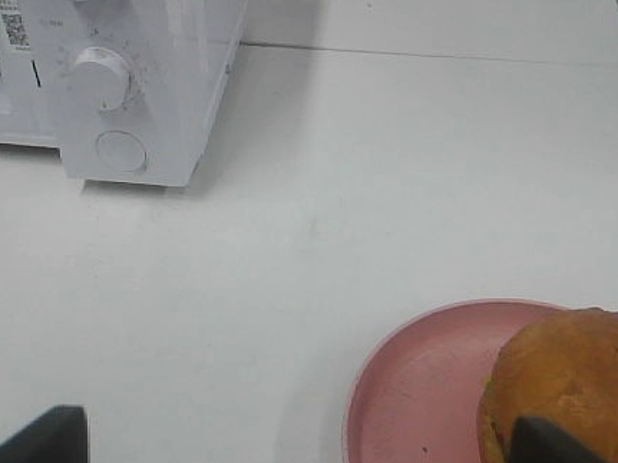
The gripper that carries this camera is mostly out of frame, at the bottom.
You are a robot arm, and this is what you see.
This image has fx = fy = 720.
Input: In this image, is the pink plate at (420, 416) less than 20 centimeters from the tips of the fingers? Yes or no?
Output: No
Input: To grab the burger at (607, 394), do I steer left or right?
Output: That's right.
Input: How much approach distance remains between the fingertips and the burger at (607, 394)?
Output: Around 159 millimeters to go.
